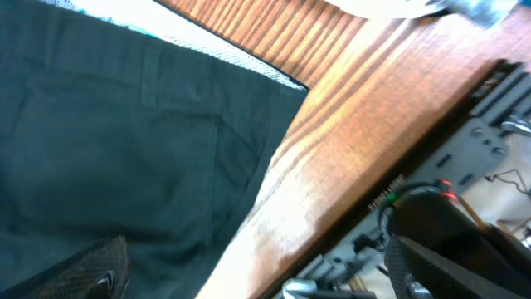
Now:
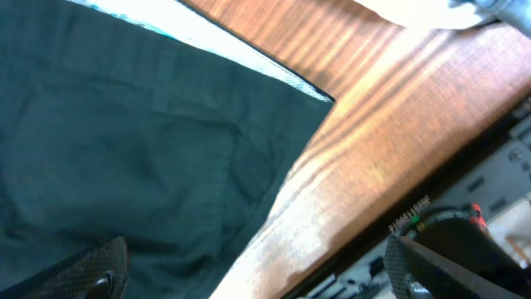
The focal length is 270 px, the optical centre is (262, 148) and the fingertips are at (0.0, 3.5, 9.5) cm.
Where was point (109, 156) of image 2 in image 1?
[103, 150]
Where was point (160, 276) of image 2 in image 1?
[156, 264]
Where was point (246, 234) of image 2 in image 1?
[235, 220]
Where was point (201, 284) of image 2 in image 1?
[196, 271]
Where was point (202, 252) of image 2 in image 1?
[195, 239]
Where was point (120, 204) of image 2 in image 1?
[115, 196]
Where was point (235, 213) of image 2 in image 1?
[224, 199]
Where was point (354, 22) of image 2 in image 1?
[321, 16]
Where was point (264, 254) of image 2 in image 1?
[254, 239]
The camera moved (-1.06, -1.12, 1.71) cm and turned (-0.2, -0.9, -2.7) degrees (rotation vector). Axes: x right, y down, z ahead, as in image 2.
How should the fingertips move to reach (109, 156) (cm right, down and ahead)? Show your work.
In image 1: (103, 150)
Lens distortion: small
With the camera's turn undone = (103, 150) rotated by (0.2, 0.9, 2.7) degrees = (109, 142)
Parallax in y = 142 - 156 = -14 px
Pixels from centre = 142 - 148 = -6 px
Depth = (focal length * move down - pixels from centre * move ahead) / parallax = (270 * (-1.12) - (-6) * 1.71) / (-14) = (-302.4 - (-10.26)) / (-14) = -292.14 / (-14) = 20.9 cm
Right of the camera = (x - centre x) * depth / focal length = (109 - 262) * 20.9 / 270 = -11.8 cm
Down from the camera = (y - centre y) * depth / focal length = (156 - 148) * 20.9 / 270 = 0.6 cm
Offset = (right, down, depth) - fingertips = (-11.8, 0.6, 20.9) - (0.0, 3.5, 9.5) = (-11.8, -2.9, 11.4) cm
Would the fingertips close on that exact spot? no
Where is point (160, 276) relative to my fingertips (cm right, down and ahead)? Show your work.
In image 1: (156, 264)
Lens distortion: small
With the camera's turn undone = (156, 264) rotated by (0.2, 0.9, 2.7) degrees = (156, 257)
Parallax in y = 257 - 276 = -19 px
Pixels from centre = 257 - 148 = 109 px
Depth = (focal length * move down - pixels from centre * move ahead) / parallax = (270 * (-1.12) - 109 * 1.71) / (-19) = (-302.4 - 186.39) / (-19) = -488.79 / (-19) = 25.7 cm
Right of the camera = (x - centre x) * depth / focal length = (160 - 262) * 25.7 / 270 = -9.7 cm
Down from the camera = (y - centre y) * depth / focal length = (276 - 148) * 25.7 / 270 = 12.2 cm
Offset = (right, down, depth) - fingertips = (-9.7, 12.2, 25.7) - (0.0, 3.5, 9.5) = (-9.7, 8.7, 16.2) cm
Would the fingertips close on that exact spot? no
